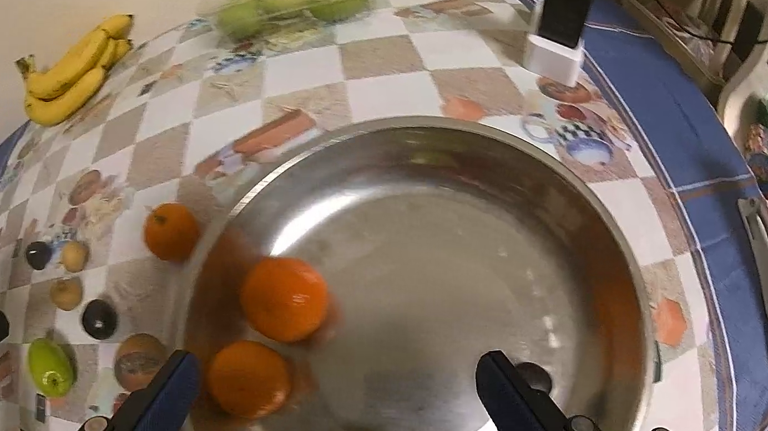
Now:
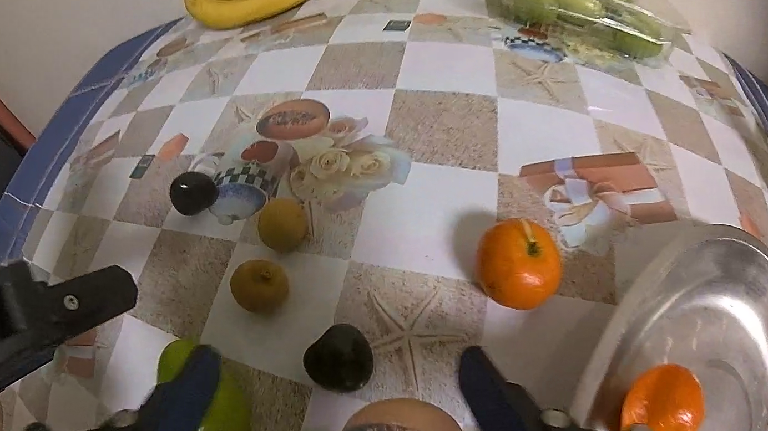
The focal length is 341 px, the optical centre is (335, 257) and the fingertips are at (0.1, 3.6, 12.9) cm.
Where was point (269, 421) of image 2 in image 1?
[85, 373]
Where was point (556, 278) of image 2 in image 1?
[184, 232]
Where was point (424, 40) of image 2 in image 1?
[159, 94]
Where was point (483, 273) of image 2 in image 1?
[152, 246]
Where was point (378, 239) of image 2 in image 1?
[120, 247]
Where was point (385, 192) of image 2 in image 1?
[122, 217]
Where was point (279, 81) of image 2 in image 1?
[80, 162]
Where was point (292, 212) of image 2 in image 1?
[76, 247]
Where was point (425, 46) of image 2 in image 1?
[158, 100]
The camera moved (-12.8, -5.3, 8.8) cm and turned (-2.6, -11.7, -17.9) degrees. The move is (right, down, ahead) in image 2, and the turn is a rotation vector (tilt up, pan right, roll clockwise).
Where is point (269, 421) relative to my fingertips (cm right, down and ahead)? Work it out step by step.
Match in image 1: (85, 373)
Lens distortion: large, but it mostly cancels out here
Corrected for the turn = (85, 373) rotated by (2.6, 11.7, 17.9) degrees = (163, 282)
Disparity in y = 282 - 421 = -139 px
Pixels from centre = 282 - 257 = 25 px
Depth = (focal length * move down - pixels from centre * move ahead) / disparity = (341 * (-5.3) - 25 * 8.8) / (-139) = (-1807.3 - 220) / (-139) = -2027.3 / (-139) = 14.6 cm
Right of the camera ≈ -3.1 cm
Down from the camera ≈ 7.8 cm
Offset = (right, down, depth) - fingertips = (-3.1, 7.8, 14.6) - (0.1, 3.6, 12.9) = (-3.2, 4.2, 1.7) cm
Between the fingers? no
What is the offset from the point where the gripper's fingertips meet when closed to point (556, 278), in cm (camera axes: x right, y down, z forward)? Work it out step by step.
Match in image 1: (184, 232)
Lens distortion: too large to triangulate
Depth by eye ≈ 11.2 cm
Right of the camera ≈ 8.5 cm
Down from the camera ≈ 0.8 cm
Offset = (right, down, depth) - fingertips = (8.5, 0.8, 11.2) - (0.1, 3.6, 12.9) = (8.4, -2.8, -1.7) cm
Between the fingers? no
